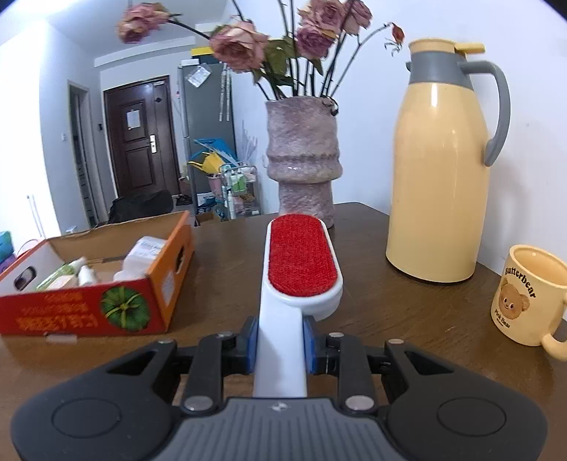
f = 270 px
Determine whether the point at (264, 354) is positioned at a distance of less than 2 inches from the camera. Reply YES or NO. NO
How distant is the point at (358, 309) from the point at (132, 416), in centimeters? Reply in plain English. The 3D distance between the point at (132, 416) and the point at (358, 309) comes to 27.7 centimeters.
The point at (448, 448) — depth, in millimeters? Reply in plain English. The distance between the lens and the point at (448, 448) is 32 millimeters.
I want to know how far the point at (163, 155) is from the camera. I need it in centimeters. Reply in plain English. The point at (163, 155) has a depth from the camera of 430.7 centimeters.
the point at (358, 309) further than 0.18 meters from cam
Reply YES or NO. YES
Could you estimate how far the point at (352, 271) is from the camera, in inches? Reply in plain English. Relative to the camera, the point at (352, 271) sits at a depth of 14.5 inches.
